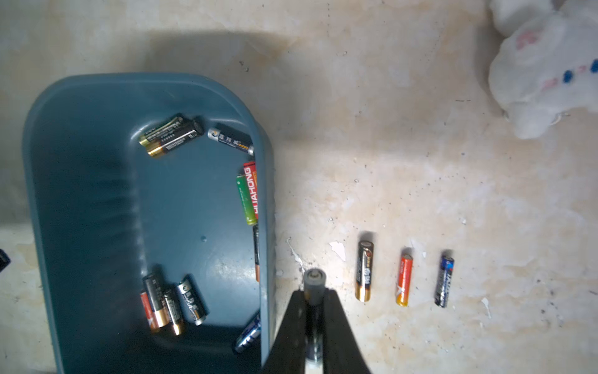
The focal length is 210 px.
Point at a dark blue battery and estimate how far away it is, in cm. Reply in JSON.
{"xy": [443, 281], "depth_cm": 18.4}
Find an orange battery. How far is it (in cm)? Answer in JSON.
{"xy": [404, 279], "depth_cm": 18.7}
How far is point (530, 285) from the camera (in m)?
0.186
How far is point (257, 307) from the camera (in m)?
0.209
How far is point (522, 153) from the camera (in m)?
0.174
